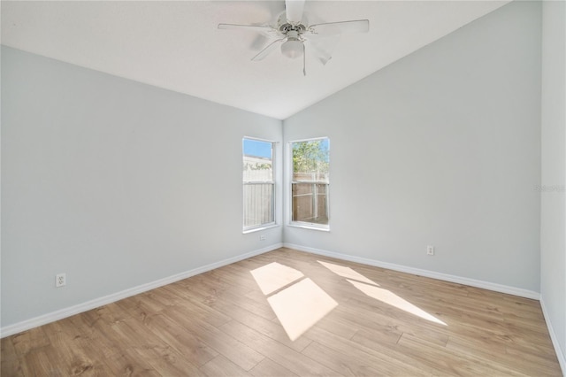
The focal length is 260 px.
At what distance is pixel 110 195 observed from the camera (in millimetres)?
2762

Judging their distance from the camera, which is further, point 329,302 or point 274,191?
point 274,191

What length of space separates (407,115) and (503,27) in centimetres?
127

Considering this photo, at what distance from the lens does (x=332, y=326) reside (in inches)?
91.5

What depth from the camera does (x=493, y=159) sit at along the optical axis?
2.99 m

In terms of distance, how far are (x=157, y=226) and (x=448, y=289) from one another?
353 cm

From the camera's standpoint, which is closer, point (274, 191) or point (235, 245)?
point (235, 245)

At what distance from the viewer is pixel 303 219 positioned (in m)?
4.87

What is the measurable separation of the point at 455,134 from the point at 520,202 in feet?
3.29

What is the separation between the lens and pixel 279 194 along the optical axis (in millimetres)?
4957

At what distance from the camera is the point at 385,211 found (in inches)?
149

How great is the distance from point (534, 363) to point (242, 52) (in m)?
3.59

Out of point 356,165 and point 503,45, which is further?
point 356,165

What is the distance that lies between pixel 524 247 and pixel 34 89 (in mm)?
5081

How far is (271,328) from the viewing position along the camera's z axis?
2.29m

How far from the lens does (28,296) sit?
230 centimetres

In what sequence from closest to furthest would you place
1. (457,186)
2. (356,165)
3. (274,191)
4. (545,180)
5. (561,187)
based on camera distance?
(561,187)
(545,180)
(457,186)
(356,165)
(274,191)

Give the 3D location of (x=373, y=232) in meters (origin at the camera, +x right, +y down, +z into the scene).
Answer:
(1.35, 0.65, 3.91)

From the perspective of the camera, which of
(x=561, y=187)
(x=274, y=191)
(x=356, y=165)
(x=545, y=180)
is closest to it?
(x=561, y=187)

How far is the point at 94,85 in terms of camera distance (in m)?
2.64

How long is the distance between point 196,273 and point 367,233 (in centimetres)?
253

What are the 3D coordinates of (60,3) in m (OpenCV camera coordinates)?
(-1.57, -1.31, 1.85)

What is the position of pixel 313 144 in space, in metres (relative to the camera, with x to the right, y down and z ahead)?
(0.54, -0.77, 4.63)
